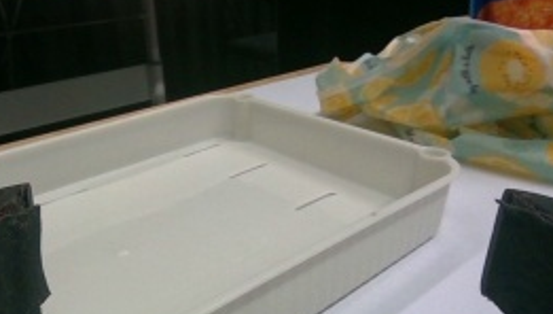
In the comparison between the surface at (104, 283) and the surface at (318, 268), the closer to the camera is the surface at (318, 268).
For the surface at (151, 232) versus the surface at (176, 39), the deeper object is the surface at (176, 39).
The distance from the camera to the surface at (104, 198) comes out to 29 cm.
The surface at (371, 155) appears at a camera distance of 30 cm.
Seen from the camera, the surface at (422, 257) lies at a depth of 24 cm.
As the crow flies, the surface at (151, 232) to the surface at (371, 155) is 14 cm.
Measured in 3D, the distance from the surface at (104, 198) to the surface at (422, 257) is 20 cm.
